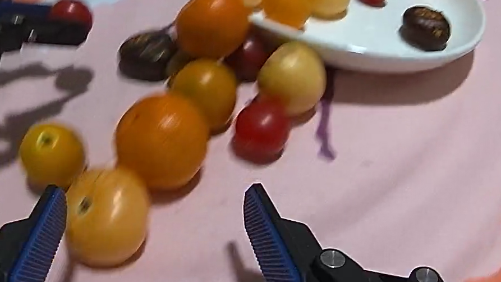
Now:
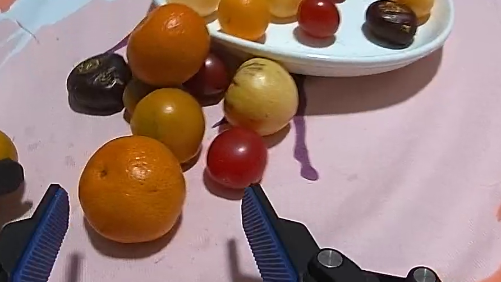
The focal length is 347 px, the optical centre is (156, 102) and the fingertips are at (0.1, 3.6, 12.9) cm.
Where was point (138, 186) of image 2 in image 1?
[165, 135]
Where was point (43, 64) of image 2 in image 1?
[98, 36]
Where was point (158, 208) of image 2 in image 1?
[181, 158]
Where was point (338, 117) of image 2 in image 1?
[362, 108]
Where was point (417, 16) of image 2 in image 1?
[450, 25]
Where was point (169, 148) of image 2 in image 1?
[200, 110]
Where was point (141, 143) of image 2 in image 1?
[174, 101]
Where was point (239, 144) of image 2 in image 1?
[265, 115]
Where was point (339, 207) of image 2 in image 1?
[351, 189]
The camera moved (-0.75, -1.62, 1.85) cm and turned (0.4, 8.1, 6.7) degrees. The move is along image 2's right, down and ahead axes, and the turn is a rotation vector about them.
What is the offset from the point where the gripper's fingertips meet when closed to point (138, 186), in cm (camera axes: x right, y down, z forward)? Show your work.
Same point in image 1: (165, 135)
Lens distortion: small
Without the rotation = (165, 135) rotated by (-0.4, -8.1, -6.7) degrees = (120, 139)
Parallax in y = 139 - 186 = -47 px
Pixels from centre = 139 - 102 = 37 px
Depth = (focal length * move down - pixels from centre * move ahead) / parallax = (347 * (-1.62) - 37 * 1.85) / (-47) = (-562.14 - 68.45) / (-47) = -630.59 / (-47) = 13.4 cm
Right of the camera = (x - centre x) * depth / focal length = (138 - 156) * 13.4 / 347 = -0.7 cm
Down from the camera = (y - centre y) * depth / focal length = (186 - 102) * 13.4 / 347 = 3.2 cm
Offset = (right, down, depth) - fingertips = (-0.7, 3.2, 13.4) - (0.1, 3.6, 12.9) = (-0.8, -0.4, 0.5) cm
If I closed now, would that point be between the fingertips? maybe
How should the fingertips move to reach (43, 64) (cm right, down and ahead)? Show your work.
Same point in image 1: (98, 36)
Lens distortion: small
Without the rotation = (98, 36) rotated by (-0.4, -8.1, -6.7) degrees = (39, 47)
Parallax in y = 47 - 64 = -17 px
Pixels from centre = 47 - 102 = -55 px
Depth = (focal length * move down - pixels from centre * move ahead) / parallax = (347 * (-1.62) - (-55) * 1.85) / (-17) = (-562.14 - (-101.75)) / (-17) = -460.39 / (-17) = 27.1 cm
Right of the camera ≈ -9.3 cm
Down from the camera ≈ -3.1 cm
Offset = (right, down, depth) - fingertips = (-9.3, -3.1, 27.1) - (0.1, 3.6, 12.9) = (-9.4, -6.7, 14.2) cm
If I closed now, would that point be between the fingertips? no
